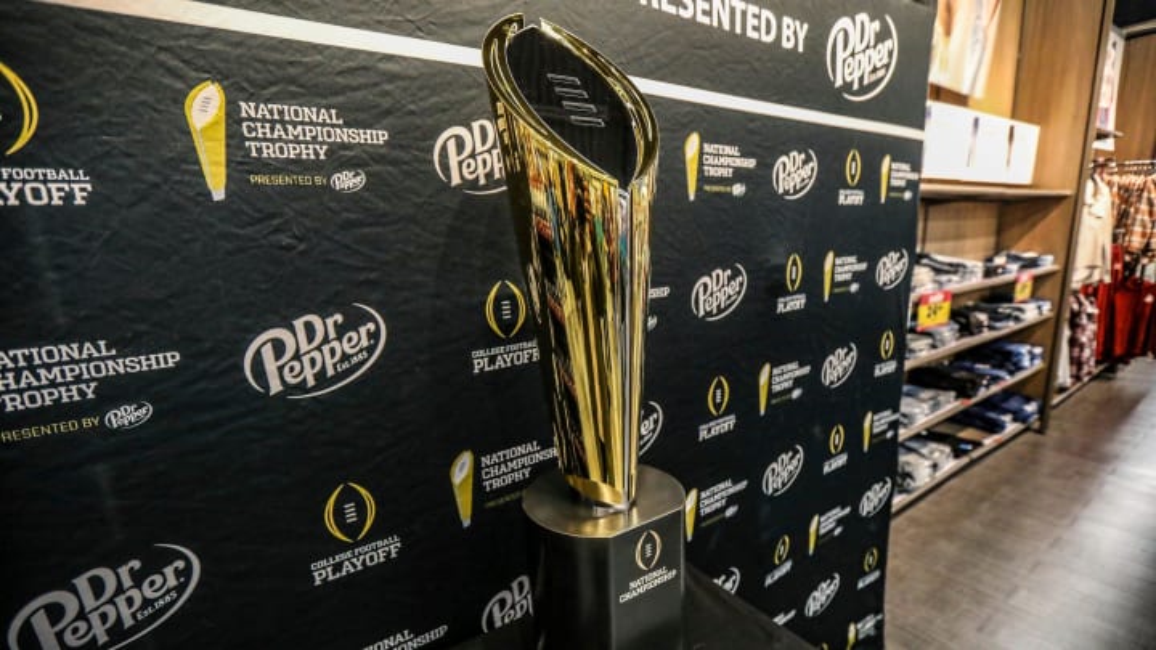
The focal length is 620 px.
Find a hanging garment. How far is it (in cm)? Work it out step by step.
Location: (1094, 235)
Edges: (1090, 281), (1099, 177)
Span in the image = √((1099 − 1090)² + (281 − 177)²) = 104 px
Physical span ≈ 70.0 cm
Distance = focal length × physical span / span in the image = 620 × 70.0 / 104 = 417.3 cm
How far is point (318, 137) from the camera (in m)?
0.945
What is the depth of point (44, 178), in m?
0.810
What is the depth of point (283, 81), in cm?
91.4
